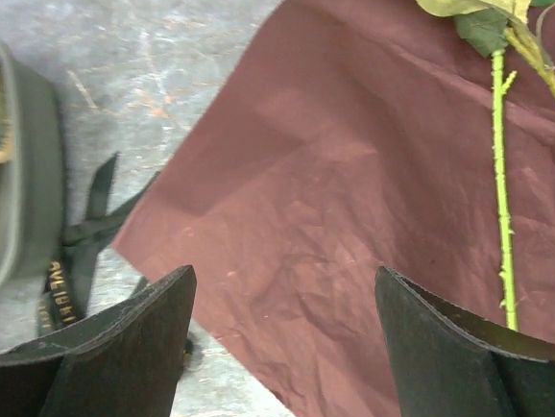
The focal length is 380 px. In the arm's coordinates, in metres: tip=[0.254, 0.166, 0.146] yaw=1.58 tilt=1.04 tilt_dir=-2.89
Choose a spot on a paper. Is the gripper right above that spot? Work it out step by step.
Paper: at (336, 161)
Where the gripper would land: (355, 272)
Gap right in the image ≈ -0.010 m
Gap up in the image ≈ 0.080 m
Image right, in the arm's axes = (cos(yaw), sin(yaw)) = (cos(1.58), sin(1.58)) = (-0.009, 1.000)
Image up, in the arm's axes = (-sin(yaw), cos(yaw)) = (-1.000, -0.009)
Move = gap right · image right + gap up · image up = -0.010 · (-0.009, 1.000) + 0.080 · (-1.000, -0.009) = (-0.080, -0.011) m
Goal = tip + move = (0.254, 0.166) + (-0.080, -0.011) = (0.174, 0.155) m
Distance to move = √((-0.080)² + (-0.011)²) = 0.081 m
Lined up (within 0.02 m)? 0.081 ≥ 0.02, so no
